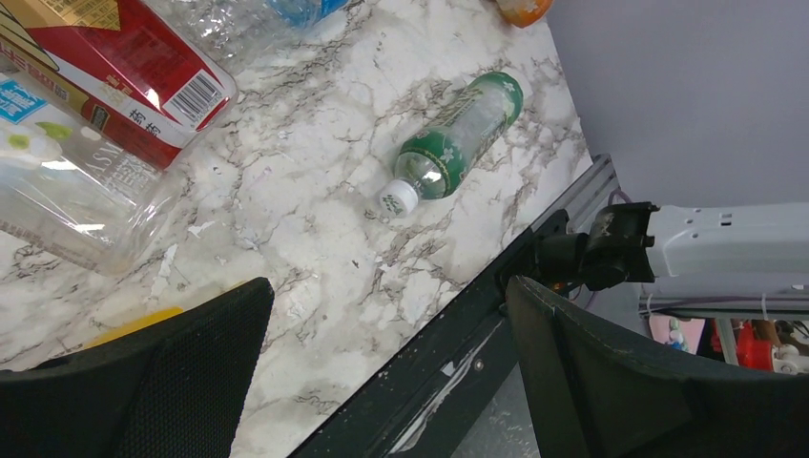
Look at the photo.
- Splitting the image with a vertical line between the green bottle located at (442, 152) and the marble, is the green bottle located at (442, 152) in the left or right part? Return JSON.
- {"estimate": "right"}
- If you nudge a selection box from the marble to the green bottle located at (442, 152) on this image using arrow keys, do you press left or right? Return JSON.
- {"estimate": "right"}
